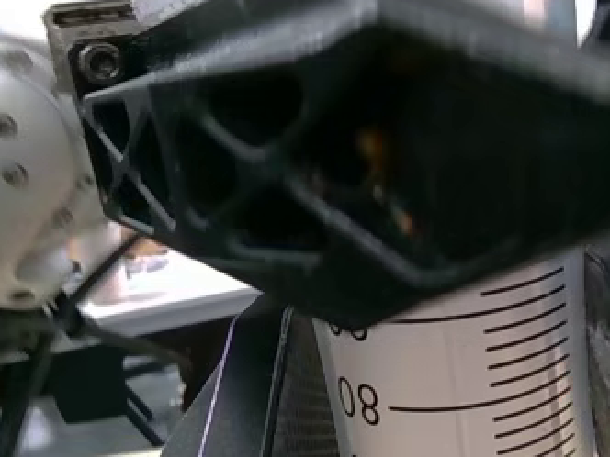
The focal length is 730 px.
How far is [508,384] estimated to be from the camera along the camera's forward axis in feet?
0.250

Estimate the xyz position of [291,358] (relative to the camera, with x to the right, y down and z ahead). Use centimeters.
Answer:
(-0.1, 1.4, 7.8)

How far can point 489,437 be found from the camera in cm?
7.7

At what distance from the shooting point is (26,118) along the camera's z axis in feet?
0.545

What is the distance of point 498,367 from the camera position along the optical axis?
0.076m

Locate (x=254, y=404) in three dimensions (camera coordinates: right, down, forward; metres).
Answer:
(-0.005, 0.017, 0.071)

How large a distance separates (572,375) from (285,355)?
3.3cm

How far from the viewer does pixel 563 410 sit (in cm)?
8.0

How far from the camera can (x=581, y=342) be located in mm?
81

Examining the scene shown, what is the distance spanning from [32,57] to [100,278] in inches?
2.47

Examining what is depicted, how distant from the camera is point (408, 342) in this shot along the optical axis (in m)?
0.076

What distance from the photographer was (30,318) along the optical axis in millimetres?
202

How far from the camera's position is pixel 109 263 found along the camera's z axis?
20.3 cm

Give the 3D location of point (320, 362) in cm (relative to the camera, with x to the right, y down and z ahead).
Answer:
(0.2, 1.6, 8.6)
